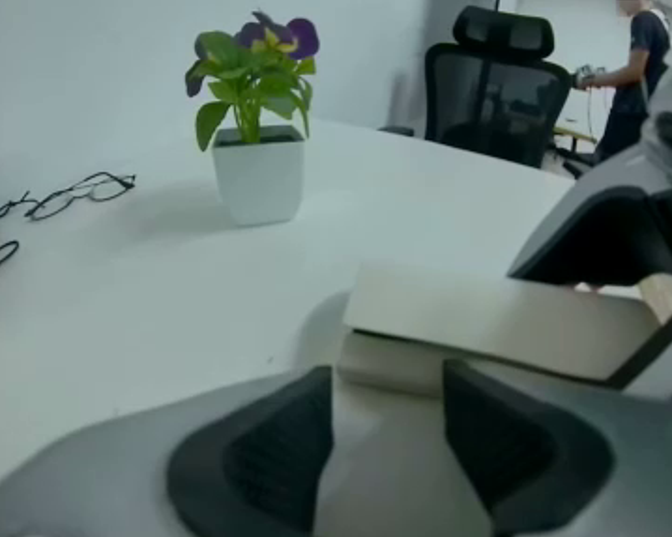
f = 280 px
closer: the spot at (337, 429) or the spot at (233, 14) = The spot at (337, 429).
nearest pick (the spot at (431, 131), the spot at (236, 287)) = The spot at (236, 287).
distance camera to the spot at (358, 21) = 57cm.
